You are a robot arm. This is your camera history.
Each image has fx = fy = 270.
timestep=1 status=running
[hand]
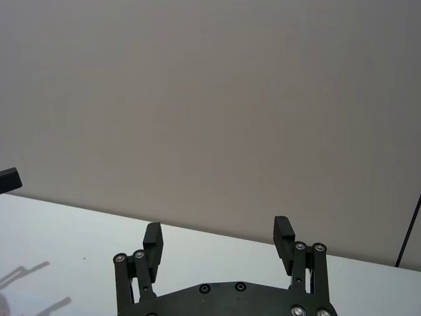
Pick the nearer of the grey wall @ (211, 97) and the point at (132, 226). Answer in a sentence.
The grey wall @ (211, 97) is nearer the lens.

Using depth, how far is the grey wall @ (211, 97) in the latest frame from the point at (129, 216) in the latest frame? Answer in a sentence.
It comes to 0.285 m.

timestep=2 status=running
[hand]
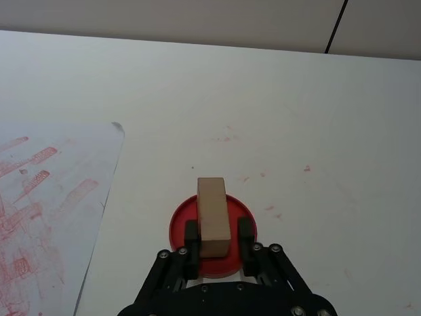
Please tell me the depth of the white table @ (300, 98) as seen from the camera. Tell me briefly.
Estimated at 0.303 m.

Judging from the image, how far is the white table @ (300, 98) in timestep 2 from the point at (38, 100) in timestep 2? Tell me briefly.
Approximately 0.287 m.

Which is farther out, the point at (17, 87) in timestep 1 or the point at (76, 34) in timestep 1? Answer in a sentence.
I think the point at (17, 87) in timestep 1.

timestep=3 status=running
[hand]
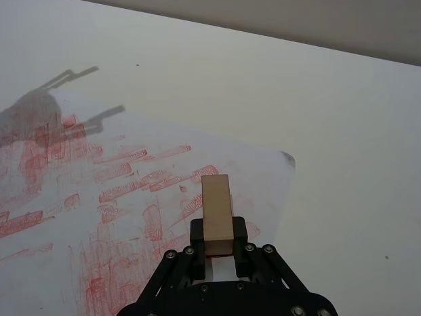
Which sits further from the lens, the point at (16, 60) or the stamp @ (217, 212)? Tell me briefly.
the point at (16, 60)

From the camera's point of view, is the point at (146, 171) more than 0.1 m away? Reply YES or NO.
YES

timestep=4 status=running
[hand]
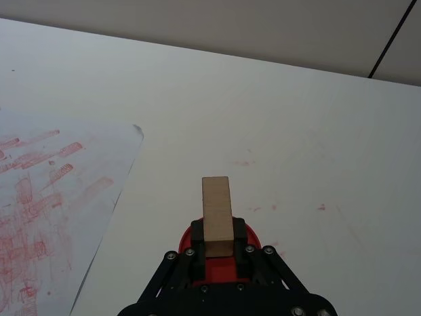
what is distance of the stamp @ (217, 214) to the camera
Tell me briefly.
Roughly 0.162 m from the viewpoint.

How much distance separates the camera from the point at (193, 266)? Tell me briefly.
Looks like 0.144 m.

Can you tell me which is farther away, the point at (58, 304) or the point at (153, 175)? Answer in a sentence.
The point at (153, 175) is further away.

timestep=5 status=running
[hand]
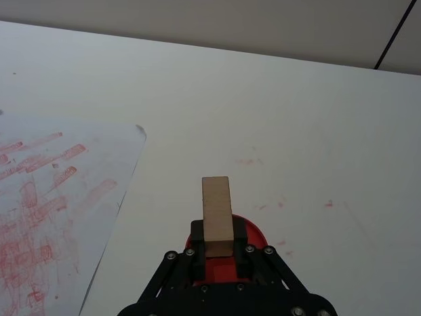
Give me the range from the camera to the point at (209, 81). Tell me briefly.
0.327 m.

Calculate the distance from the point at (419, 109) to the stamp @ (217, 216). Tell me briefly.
Estimated: 0.273 m.

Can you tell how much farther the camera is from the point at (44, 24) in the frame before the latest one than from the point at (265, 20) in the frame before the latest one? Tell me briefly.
Around 0.101 m deeper.

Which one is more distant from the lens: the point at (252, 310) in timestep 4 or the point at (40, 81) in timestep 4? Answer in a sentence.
The point at (40, 81) in timestep 4 sits farther back.

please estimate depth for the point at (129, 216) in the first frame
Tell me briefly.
Around 0.507 m.

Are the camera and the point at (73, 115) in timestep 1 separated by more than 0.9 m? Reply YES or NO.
NO

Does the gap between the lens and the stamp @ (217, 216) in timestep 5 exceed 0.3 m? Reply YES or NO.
NO

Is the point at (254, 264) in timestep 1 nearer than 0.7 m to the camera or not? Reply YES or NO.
YES

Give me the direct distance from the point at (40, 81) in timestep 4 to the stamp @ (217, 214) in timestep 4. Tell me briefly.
Estimated: 0.304 m.

